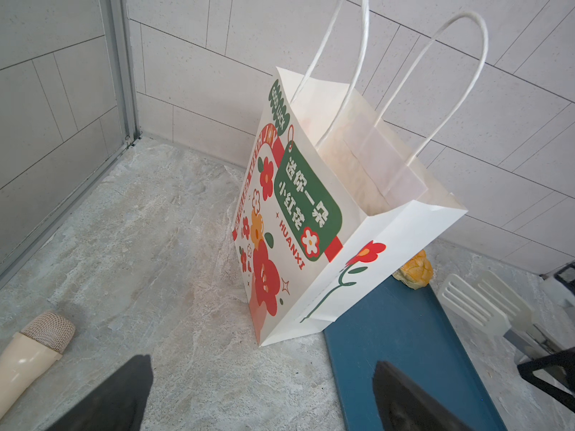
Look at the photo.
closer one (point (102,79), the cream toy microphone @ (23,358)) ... cream toy microphone @ (23,358)
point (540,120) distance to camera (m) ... 0.541
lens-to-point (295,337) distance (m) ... 0.371
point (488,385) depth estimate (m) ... 0.475
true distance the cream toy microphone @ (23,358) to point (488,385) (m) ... 0.717
